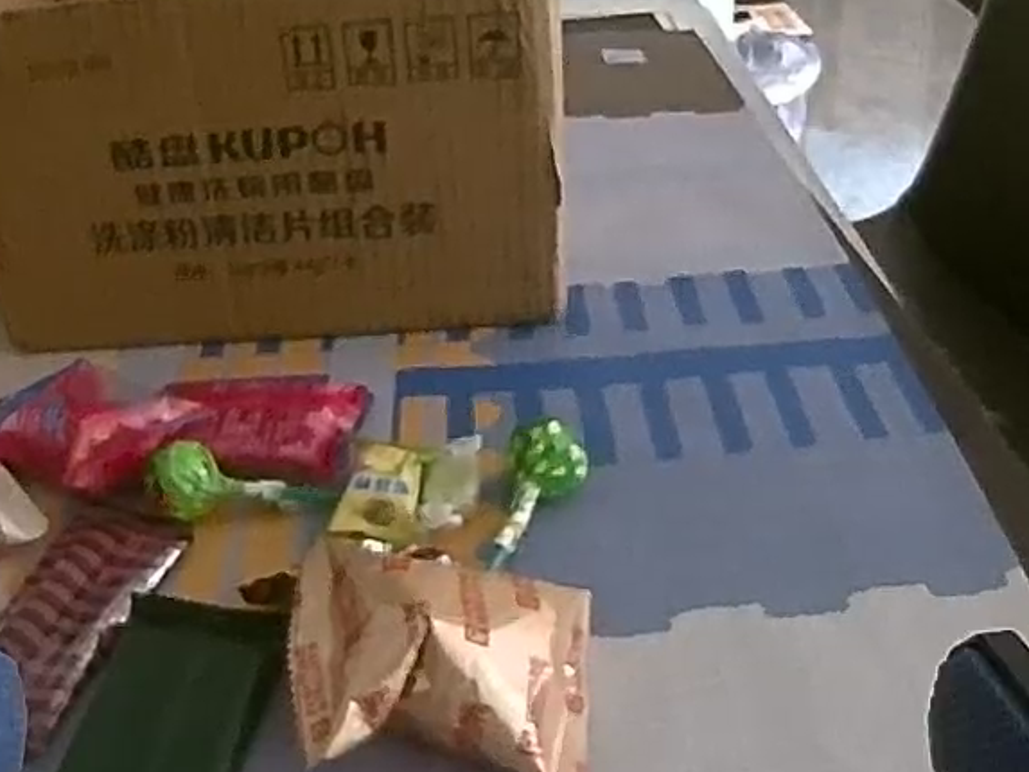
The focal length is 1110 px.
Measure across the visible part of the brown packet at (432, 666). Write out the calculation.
Physical size ≈ 7.6 cm
Edges: (290, 647), (585, 687)
Apparent size = √((585 - 290)² + (687 - 647)²) = 298 px
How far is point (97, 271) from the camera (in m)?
0.416
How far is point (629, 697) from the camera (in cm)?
27.9
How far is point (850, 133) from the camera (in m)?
2.387
